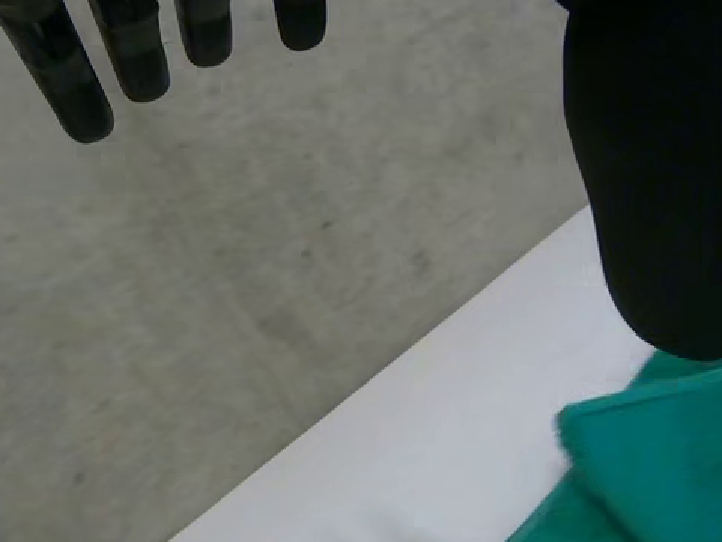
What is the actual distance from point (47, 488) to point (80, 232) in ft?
0.782

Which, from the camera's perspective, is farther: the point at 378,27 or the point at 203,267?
the point at 378,27

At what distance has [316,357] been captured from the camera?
0.633 metres

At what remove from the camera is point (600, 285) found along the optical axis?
0.515m

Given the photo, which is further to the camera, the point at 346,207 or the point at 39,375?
the point at 346,207

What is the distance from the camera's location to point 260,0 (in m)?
0.650

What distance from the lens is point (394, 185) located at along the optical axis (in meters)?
0.692

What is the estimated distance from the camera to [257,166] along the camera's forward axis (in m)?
0.629

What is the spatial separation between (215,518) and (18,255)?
0.305 meters

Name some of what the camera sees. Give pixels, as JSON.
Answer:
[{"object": "green cloth", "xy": [679, 503]}]

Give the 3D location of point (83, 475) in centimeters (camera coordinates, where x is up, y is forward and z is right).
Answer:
(-19.0, 53.0, -25.8)

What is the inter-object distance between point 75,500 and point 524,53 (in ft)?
2.426

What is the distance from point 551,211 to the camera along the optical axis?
78.1cm

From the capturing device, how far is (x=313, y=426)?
61.5 centimetres

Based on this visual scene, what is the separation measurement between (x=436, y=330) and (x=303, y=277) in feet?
0.540

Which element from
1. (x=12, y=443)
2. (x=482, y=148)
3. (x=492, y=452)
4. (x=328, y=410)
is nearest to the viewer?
(x=492, y=452)

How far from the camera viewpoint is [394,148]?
27.47 inches

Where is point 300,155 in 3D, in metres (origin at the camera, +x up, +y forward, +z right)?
(0.127, 0.650, -0.068)
